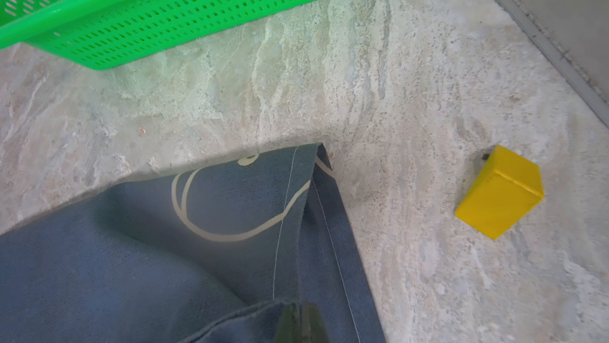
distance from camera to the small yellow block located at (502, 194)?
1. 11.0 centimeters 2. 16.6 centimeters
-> 2
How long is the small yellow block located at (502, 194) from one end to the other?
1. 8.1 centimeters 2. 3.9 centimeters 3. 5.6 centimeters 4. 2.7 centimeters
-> 3
